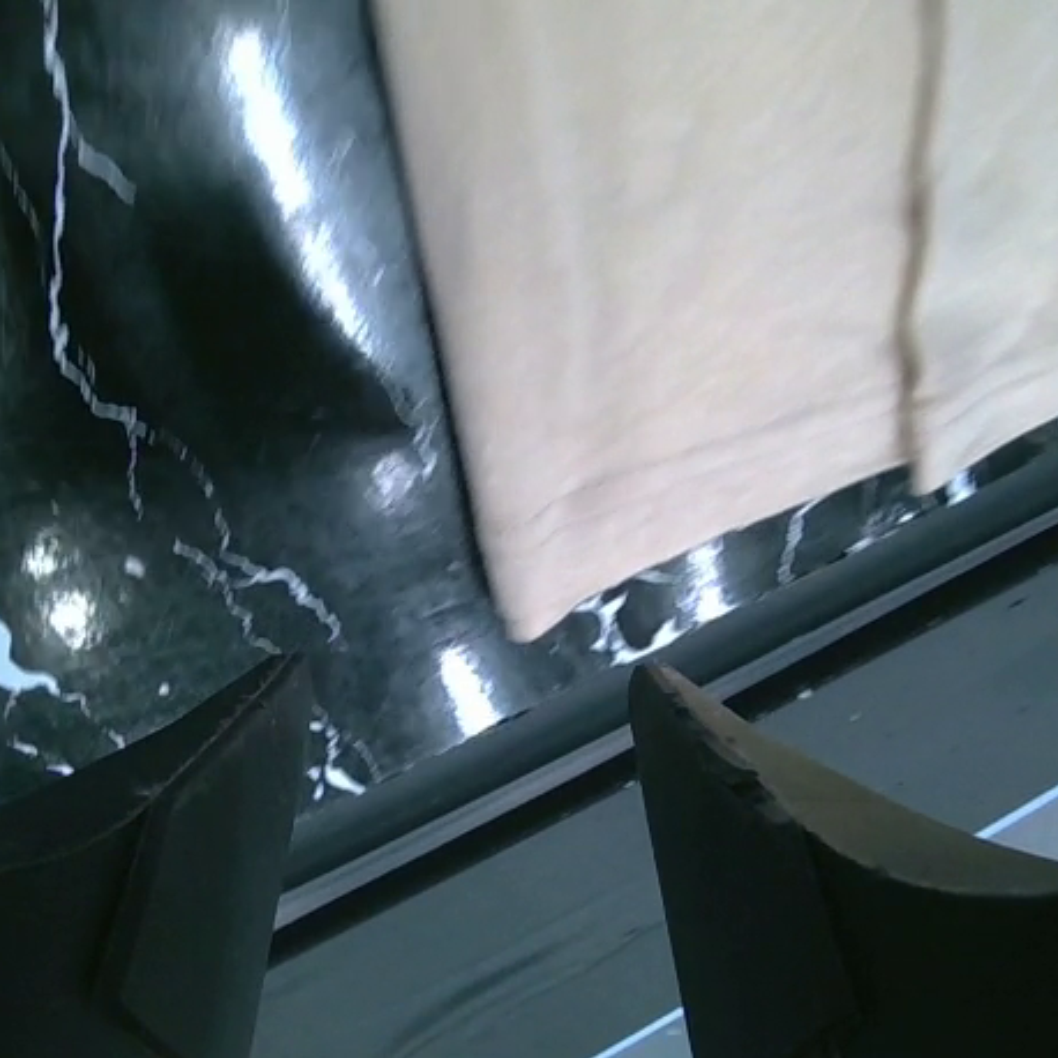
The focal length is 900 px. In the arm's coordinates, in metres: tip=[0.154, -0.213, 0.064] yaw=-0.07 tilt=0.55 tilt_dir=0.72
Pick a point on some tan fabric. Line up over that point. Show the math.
Tan fabric: pixel (659, 185)
Where the gripper would land: (370, 541)
Gap right in the image: about 0.060 m
Gap up in the image: about 0.071 m
Image right, in the arm's axes = (cos(yaw), sin(yaw)) = (cos(-0.07), sin(-0.07)) = (0.998, -0.070)
Image up, in the arm's axes = (-sin(yaw), cos(yaw)) = (0.070, 0.998)
Move = gap right * image right + gap up * image up = 0.060 * (0.998, -0.070) + 0.071 * (0.070, 0.998) = (0.065, 0.067) m
New position = tip + move = (0.154, -0.213) + (0.065, 0.067) = (0.219, -0.146) m
Length of the move = sqrt(0.065^2 + 0.067^2) = 0.093 m
Already lined up (within 0.02 m)? 0.093 >= 0.02, so no
